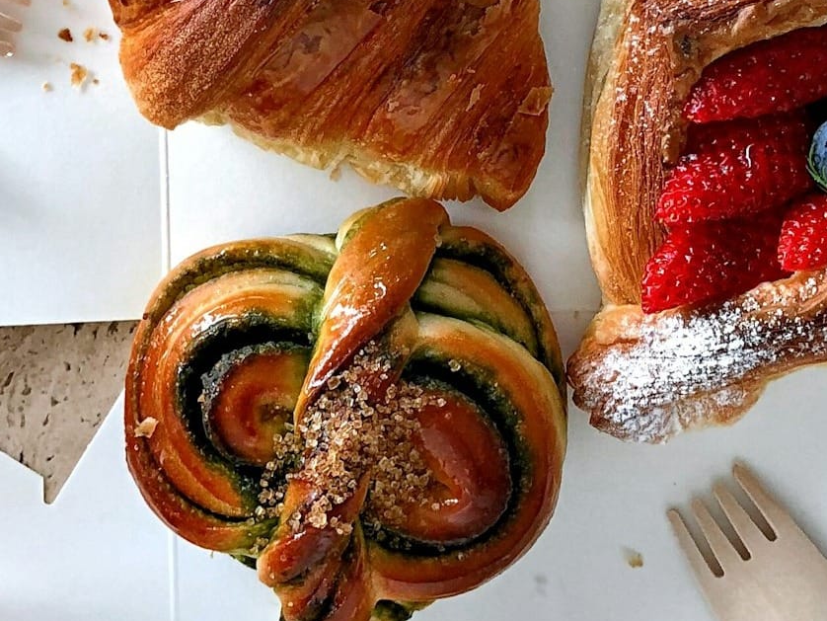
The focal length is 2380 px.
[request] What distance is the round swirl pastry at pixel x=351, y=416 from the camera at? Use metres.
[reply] ~0.460 metres
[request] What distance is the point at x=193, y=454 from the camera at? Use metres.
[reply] ~0.473 metres
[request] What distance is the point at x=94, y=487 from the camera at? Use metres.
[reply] ~0.506 metres
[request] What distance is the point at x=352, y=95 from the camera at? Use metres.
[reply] ~0.470 metres
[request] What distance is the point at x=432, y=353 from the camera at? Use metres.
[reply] ~0.467 metres
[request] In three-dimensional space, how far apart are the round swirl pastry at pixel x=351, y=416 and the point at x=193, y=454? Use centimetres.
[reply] ~3.5 centimetres
